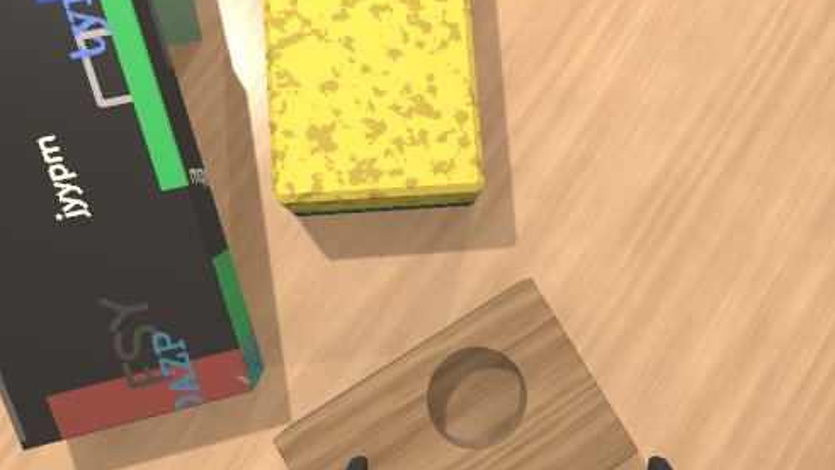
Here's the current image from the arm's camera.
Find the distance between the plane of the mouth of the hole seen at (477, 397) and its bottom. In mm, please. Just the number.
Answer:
11
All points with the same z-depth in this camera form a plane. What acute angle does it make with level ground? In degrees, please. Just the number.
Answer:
7
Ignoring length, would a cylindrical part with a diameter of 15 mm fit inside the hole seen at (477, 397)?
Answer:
Yes
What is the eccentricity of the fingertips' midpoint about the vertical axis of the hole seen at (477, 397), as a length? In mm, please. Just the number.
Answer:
13
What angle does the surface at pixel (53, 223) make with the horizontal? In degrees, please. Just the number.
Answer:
16
